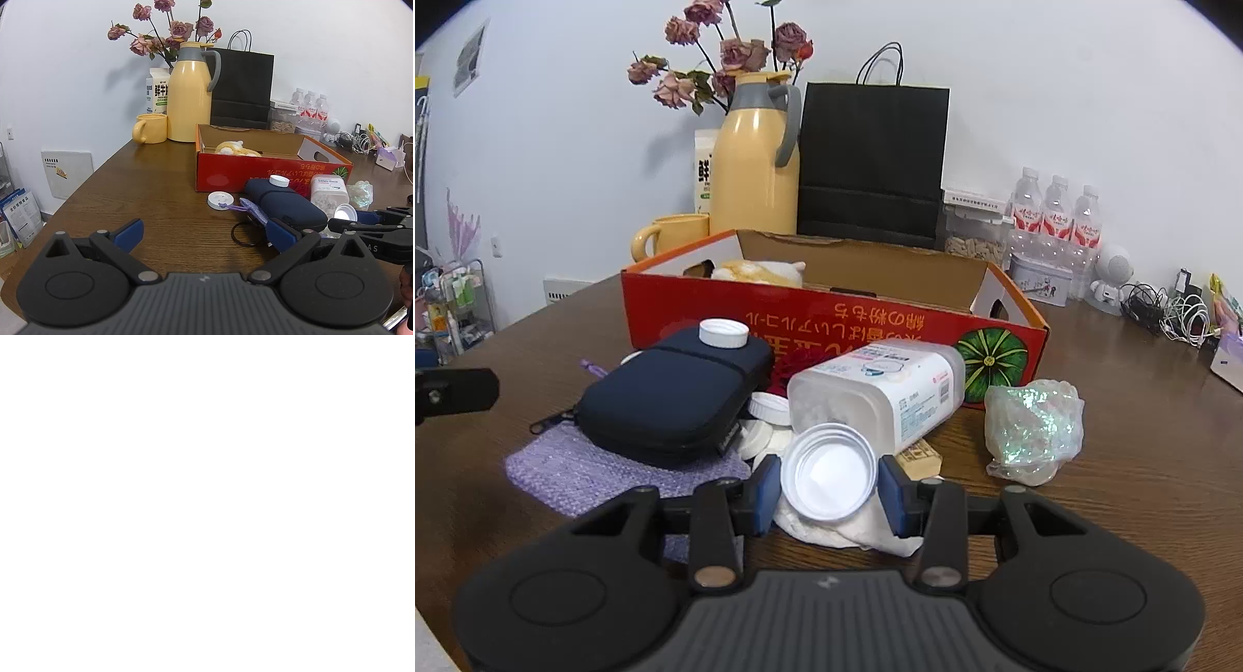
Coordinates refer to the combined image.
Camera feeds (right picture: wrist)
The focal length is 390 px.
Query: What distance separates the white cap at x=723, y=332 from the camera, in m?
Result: 0.216 metres
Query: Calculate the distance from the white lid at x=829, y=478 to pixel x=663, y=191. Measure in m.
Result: 0.913 metres
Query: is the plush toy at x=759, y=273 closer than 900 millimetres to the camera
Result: yes
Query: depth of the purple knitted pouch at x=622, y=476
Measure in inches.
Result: 5.2 inches
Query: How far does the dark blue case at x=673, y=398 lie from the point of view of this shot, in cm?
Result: 15.8 centimetres
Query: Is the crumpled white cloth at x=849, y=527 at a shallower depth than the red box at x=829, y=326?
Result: yes
